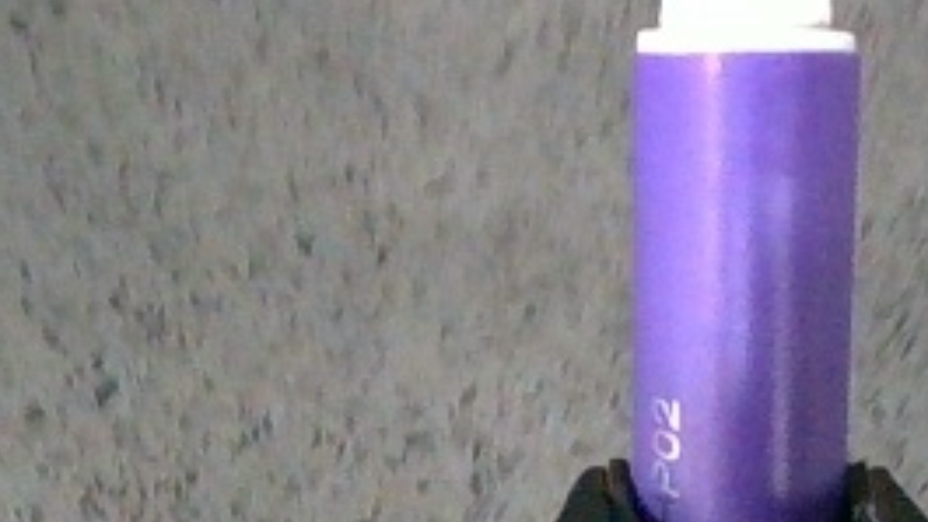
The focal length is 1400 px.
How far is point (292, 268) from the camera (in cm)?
20.4
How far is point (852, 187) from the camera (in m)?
0.091
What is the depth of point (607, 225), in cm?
21.4
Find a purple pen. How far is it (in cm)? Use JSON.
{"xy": [747, 85], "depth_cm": 8.6}
